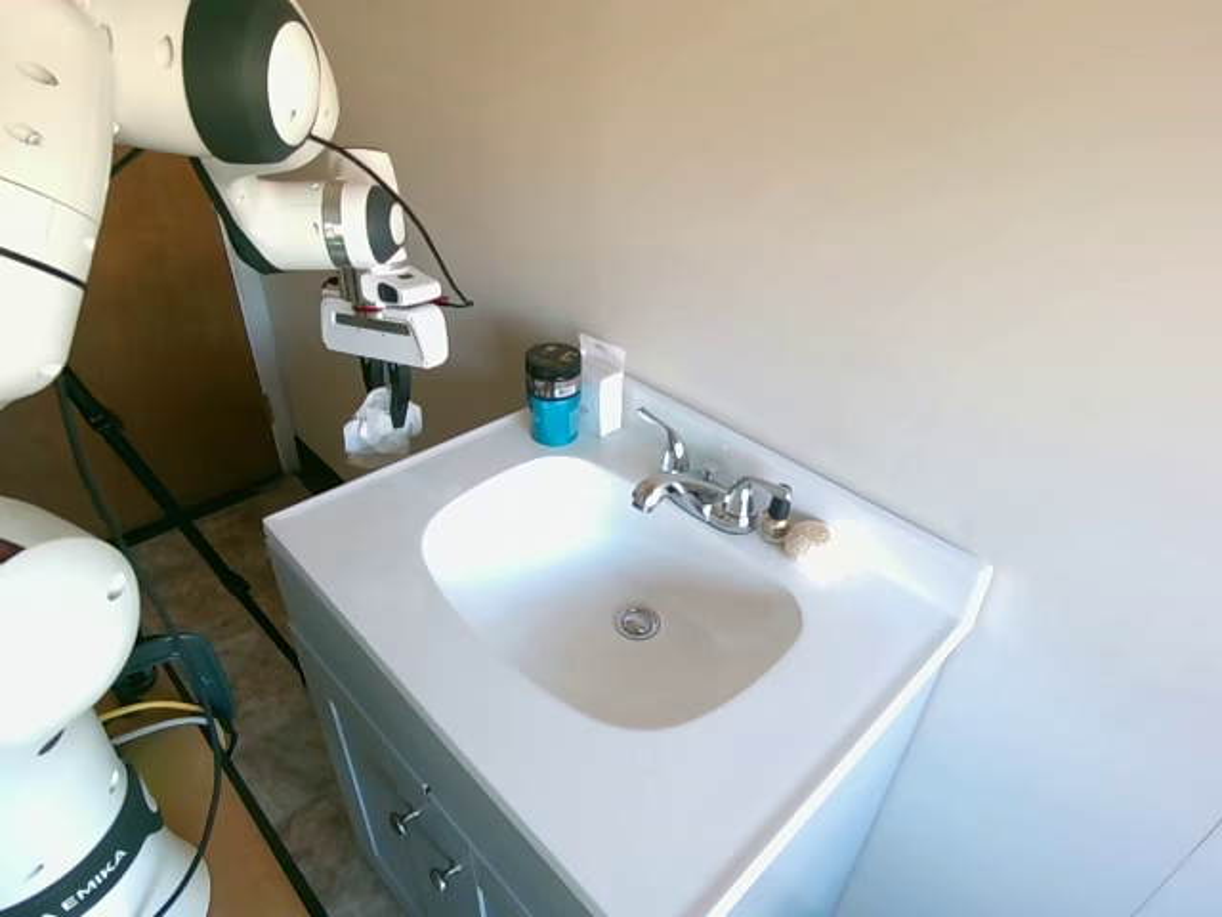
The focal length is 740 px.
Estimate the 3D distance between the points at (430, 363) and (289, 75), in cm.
51.1
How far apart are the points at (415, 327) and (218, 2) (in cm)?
51.7
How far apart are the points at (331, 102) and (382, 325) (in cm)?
36.9
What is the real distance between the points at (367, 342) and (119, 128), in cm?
54.1
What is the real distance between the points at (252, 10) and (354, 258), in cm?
42.3
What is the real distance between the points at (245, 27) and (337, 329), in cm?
62.0
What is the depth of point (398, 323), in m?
0.929
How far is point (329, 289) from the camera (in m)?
0.994
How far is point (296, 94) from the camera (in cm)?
43.7
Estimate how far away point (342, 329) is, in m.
0.986
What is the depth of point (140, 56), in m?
0.395
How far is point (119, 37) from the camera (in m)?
0.391
